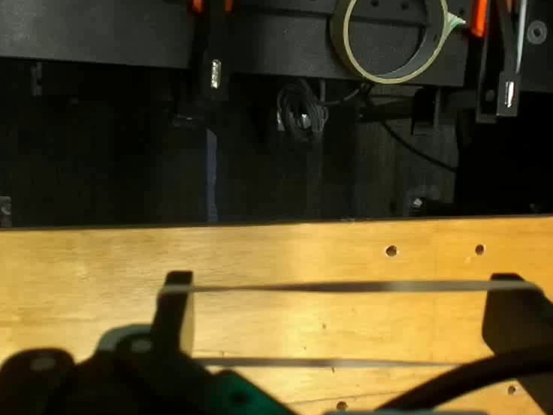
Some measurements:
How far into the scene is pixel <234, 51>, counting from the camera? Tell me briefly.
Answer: Its depth is about 0.424 m.
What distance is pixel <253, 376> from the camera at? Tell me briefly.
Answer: Maybe 0.441 m.
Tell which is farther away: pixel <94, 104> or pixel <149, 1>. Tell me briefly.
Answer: The farther one is pixel <94, 104>.
